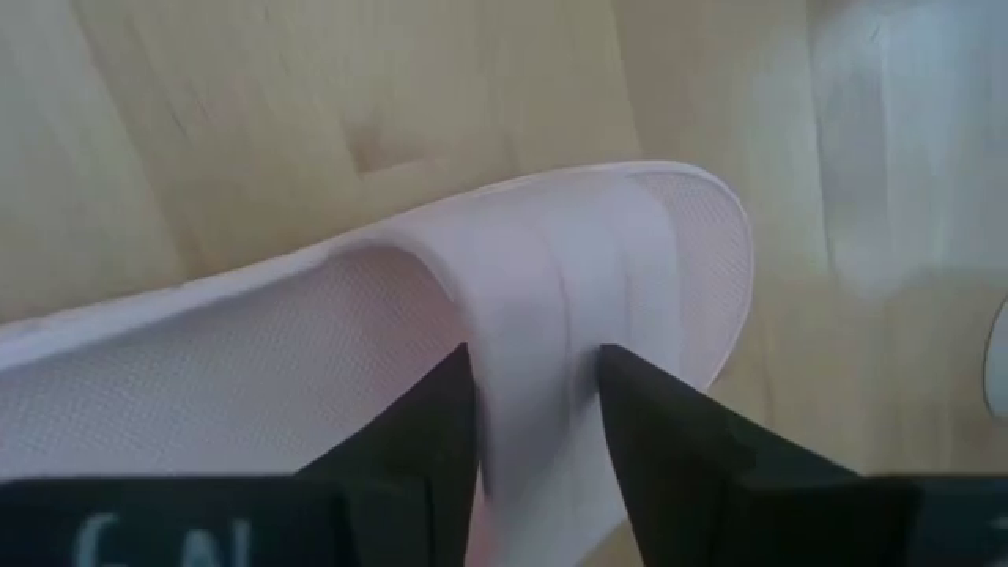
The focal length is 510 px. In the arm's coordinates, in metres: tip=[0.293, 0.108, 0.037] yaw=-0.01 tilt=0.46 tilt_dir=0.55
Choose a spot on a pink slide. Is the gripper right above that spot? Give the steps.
Pink slide: pixel (218, 375)
Where the gripper would land: (552, 368)
Gap right in the picture ≈ -0.065 m
Gap up in the picture ≈ 0.000 m
Picture right, in the arm's axes = (cos(yaw), sin(yaw)) = (cos(-0.01), sin(-0.01)) = (1.000, -0.010)
Picture up, in the arm's axes = (-sin(yaw), cos(yaw)) = (0.010, 1.000)
Move = gap right × picture right + gap up × picture up = -0.065 × (1.000, -0.010) + 0.000 × (0.010, 1.000) = (-0.065, 0.001) m
Target = tip + move = (0.293, 0.108) + (-0.065, 0.001) = (0.228, 0.109) m
Length of the move = √((-0.065)² + 0.001²) = 0.065 m
Lined up (within 0.02 m)? 0.065 ≥ 0.02, so no
